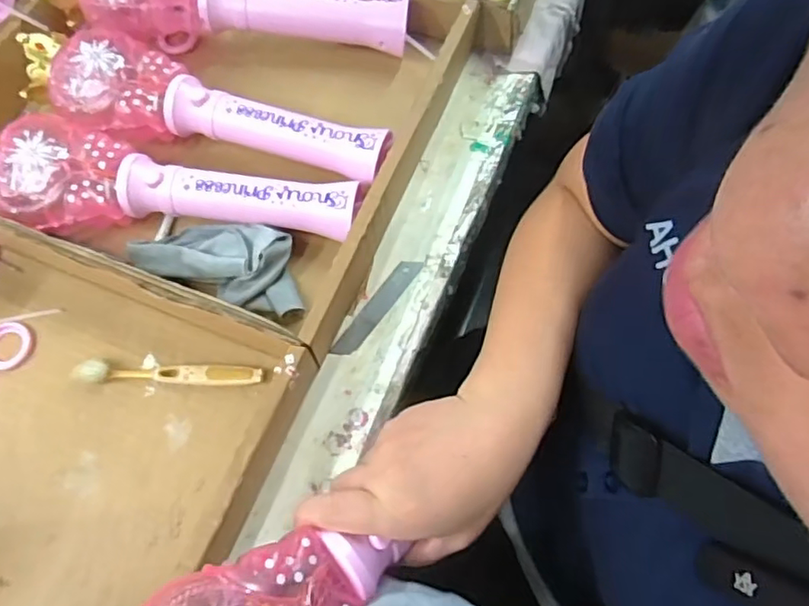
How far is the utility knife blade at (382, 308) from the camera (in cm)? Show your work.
Edge pixels: (415, 261), (337, 355)
Actual size ≈ 9.6 cm
Size in pixels = sqrt((415 - 337)^2 + (355 - 261)^2) = 122 px
Focal length ≈ 590 px
Distance from the camera = focal length * actual size / size in pixels = 590 * 9.6 / 122 = 46.4 cm
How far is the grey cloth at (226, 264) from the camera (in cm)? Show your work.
Edge pixels: (126, 247), (300, 293)
Actual size ≈ 14.0 cm
Size in pixels = sqrt((300 - 126)^2 + (293 - 247)^2) = 180 px
Distance from the camera = focal length * actual size / size in pixels = 590 * 14.0 / 180 = 45.9 cm
